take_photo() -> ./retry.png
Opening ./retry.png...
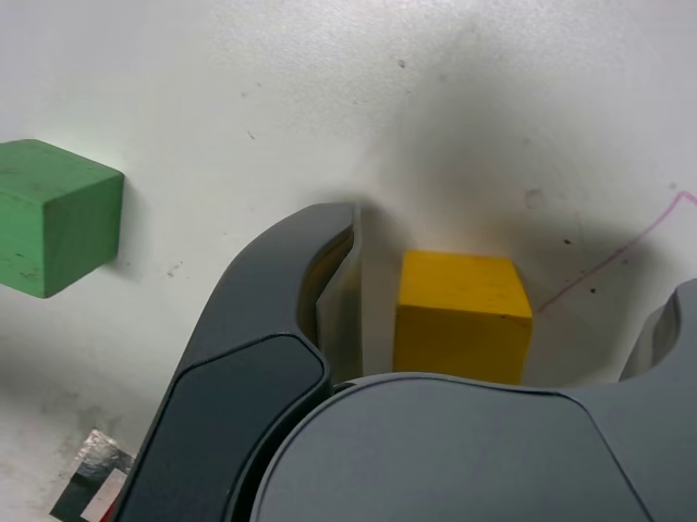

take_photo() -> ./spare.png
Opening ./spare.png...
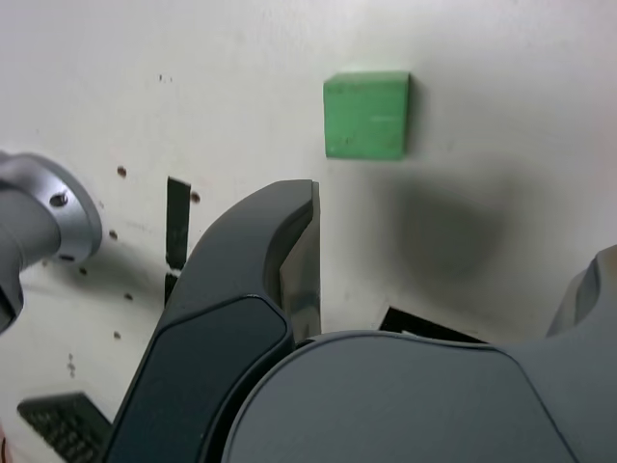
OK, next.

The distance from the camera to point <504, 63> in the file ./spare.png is nineteen centimetres.
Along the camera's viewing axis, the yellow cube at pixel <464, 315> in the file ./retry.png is twelve centimetres out.
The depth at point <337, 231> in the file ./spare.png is twenty-seven centimetres.
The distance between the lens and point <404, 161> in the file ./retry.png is fifteen centimetres.
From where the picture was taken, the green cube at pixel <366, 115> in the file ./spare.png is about nineteen centimetres away.
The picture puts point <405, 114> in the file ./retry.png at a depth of fourteen centimetres.
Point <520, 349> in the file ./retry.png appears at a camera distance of twelve centimetres.
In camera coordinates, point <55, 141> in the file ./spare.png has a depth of thirty centimetres.
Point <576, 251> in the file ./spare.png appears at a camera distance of twenty-three centimetres.
